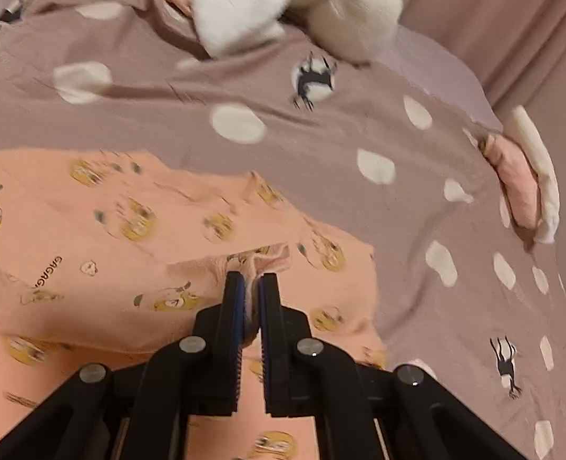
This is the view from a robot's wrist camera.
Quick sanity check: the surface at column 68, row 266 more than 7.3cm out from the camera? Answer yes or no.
yes
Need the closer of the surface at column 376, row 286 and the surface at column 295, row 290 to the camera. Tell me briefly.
Going with the surface at column 295, row 290.
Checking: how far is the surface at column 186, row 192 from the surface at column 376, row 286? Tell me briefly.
About 19.8cm.
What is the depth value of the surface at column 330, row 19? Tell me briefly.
Roughly 40.9cm from the viewpoint.
